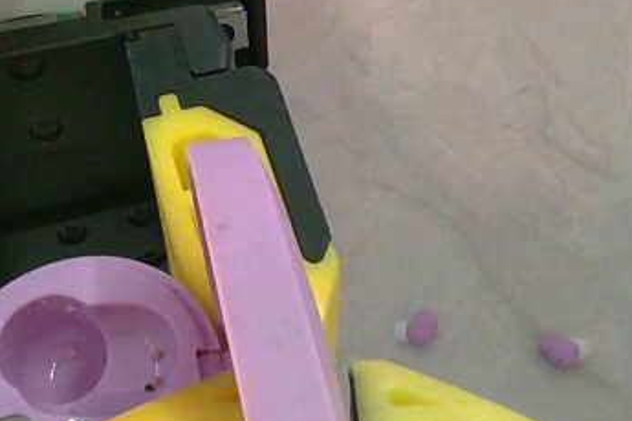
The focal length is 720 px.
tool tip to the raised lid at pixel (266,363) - 3 cm
